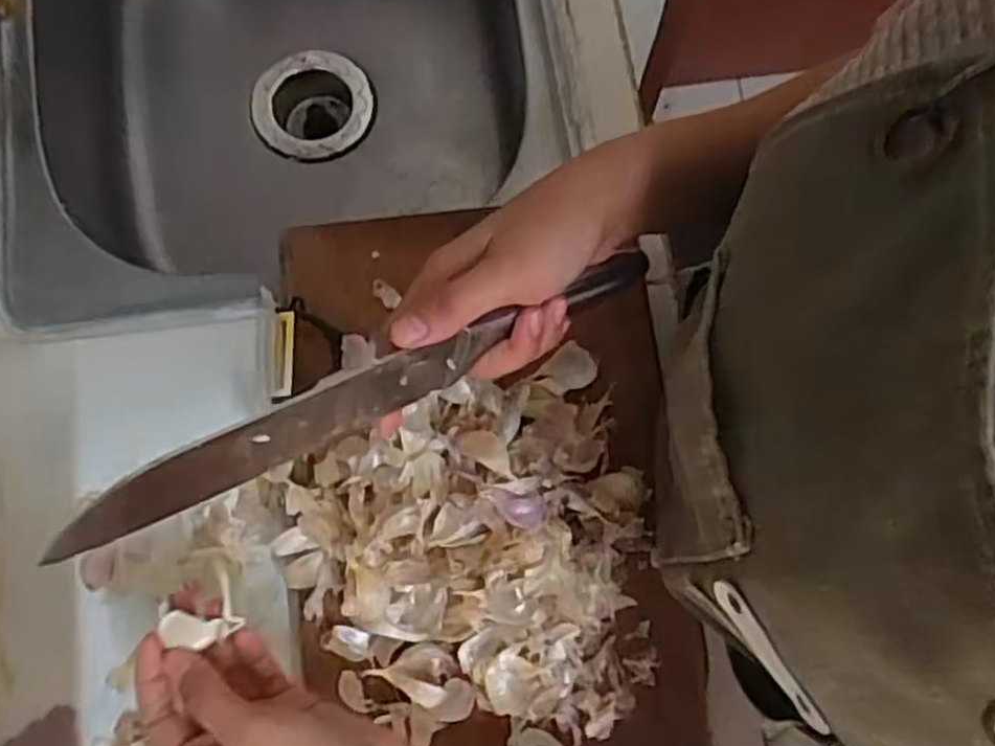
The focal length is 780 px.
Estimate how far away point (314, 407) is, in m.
0.334
